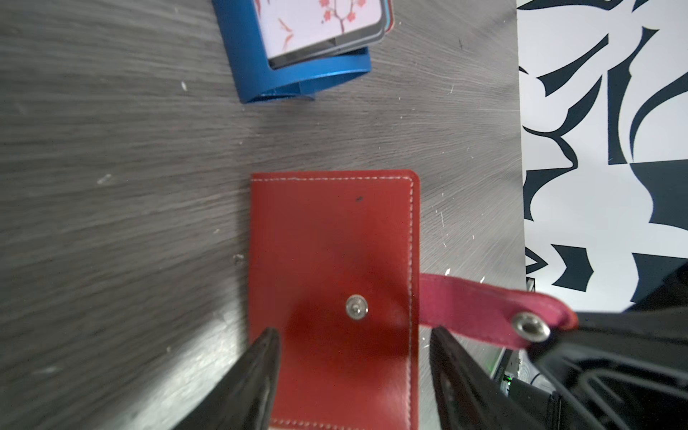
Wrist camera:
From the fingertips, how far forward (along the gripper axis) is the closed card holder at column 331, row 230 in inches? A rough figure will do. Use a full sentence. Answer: Moving straight along its axis, the tool tip reaches the level of the closed card holder after 1 inch.
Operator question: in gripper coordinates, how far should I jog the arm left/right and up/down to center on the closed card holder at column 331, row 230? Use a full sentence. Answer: The alignment correction needed for the closed card holder at column 331, row 230 in the gripper's own frame is 6 mm left and 35 mm up.
